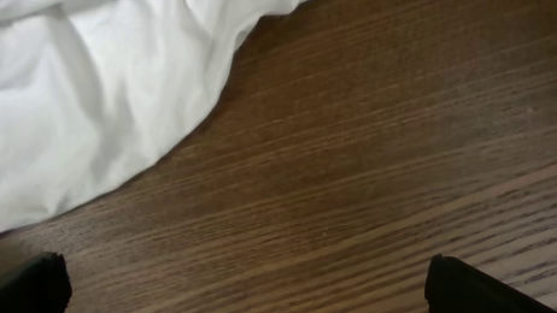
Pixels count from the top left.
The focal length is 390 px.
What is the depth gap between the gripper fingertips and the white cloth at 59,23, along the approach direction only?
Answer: Around 13.0 centimeters.
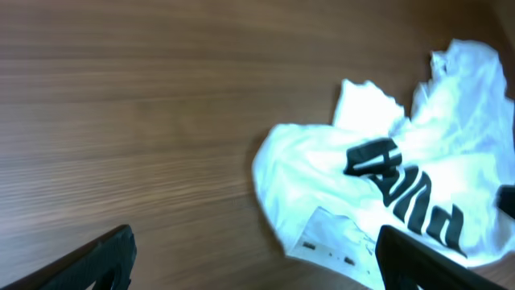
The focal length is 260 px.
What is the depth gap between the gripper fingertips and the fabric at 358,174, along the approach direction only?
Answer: Around 19.0 centimeters.
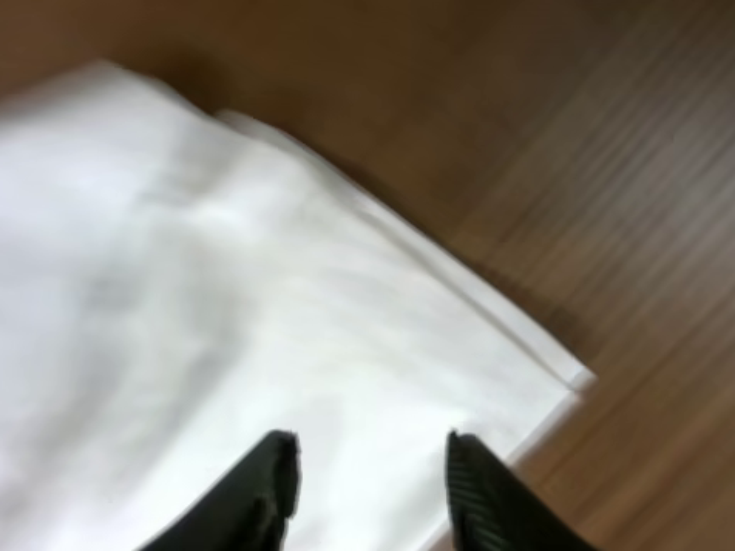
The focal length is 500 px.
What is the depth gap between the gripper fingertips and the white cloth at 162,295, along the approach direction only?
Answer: Around 6.9 centimeters.
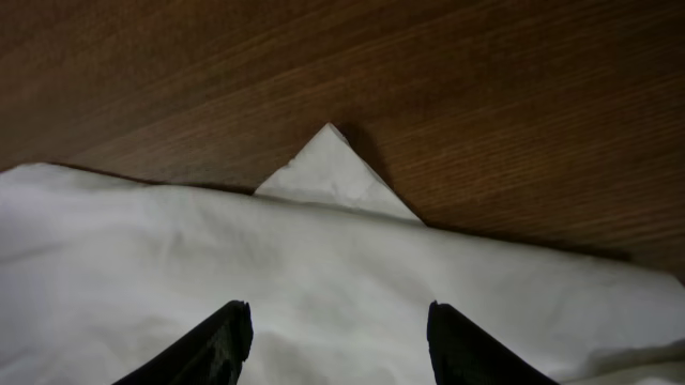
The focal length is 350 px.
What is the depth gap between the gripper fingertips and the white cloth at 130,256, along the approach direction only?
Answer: Around 10.7 centimeters.
